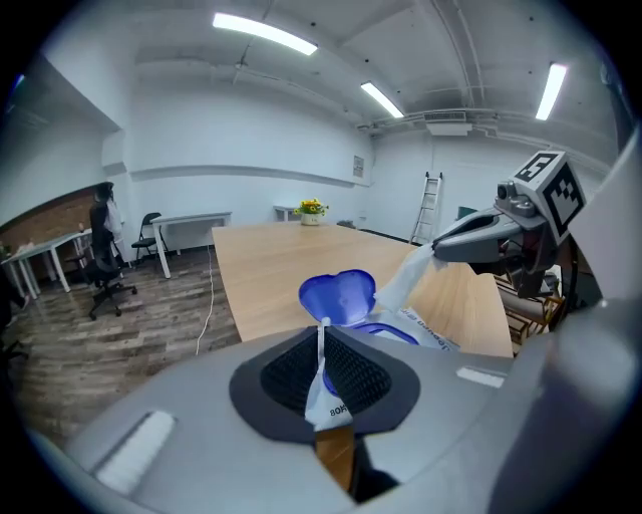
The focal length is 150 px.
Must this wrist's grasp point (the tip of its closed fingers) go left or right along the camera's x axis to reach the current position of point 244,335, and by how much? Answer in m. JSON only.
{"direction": "left", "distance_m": 0.110}

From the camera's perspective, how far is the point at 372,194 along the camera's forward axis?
4299 mm

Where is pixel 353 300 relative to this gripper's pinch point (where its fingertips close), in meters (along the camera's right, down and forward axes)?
(0.037, 0.011, 0.085)

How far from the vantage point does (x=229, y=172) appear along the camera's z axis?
224.7cm

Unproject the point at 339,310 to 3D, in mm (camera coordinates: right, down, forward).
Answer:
(25, 74, 184)

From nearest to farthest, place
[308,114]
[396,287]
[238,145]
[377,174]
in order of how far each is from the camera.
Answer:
[396,287] < [238,145] < [308,114] < [377,174]

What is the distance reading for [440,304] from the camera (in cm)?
25.5

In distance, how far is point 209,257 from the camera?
214.3 centimetres

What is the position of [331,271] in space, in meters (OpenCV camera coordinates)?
(0.030, 0.049, 0.387)

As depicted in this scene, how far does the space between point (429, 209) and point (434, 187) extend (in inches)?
22.08

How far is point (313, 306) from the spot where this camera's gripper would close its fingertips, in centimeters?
7.3

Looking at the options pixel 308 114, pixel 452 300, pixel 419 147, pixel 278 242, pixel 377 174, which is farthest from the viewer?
pixel 377 174

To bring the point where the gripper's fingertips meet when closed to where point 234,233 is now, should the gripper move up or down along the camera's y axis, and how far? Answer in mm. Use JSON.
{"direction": "up", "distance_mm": 148}

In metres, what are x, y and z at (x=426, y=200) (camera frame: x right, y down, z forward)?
(2.615, -1.282, 3.141)

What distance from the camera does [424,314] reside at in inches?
9.08

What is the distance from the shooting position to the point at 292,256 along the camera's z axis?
1.511 feet

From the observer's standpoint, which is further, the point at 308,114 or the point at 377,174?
the point at 377,174

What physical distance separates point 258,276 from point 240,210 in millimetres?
2765

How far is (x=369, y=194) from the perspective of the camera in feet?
14.358

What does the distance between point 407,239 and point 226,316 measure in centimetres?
411.8

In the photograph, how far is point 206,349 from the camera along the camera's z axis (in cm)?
76.8

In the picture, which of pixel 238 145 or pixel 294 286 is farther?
pixel 238 145

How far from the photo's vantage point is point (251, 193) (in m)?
2.607

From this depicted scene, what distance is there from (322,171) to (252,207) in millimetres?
1780

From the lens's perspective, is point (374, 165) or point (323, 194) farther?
point (374, 165)

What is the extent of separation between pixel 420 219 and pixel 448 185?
1069 millimetres

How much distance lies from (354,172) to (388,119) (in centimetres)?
163.1
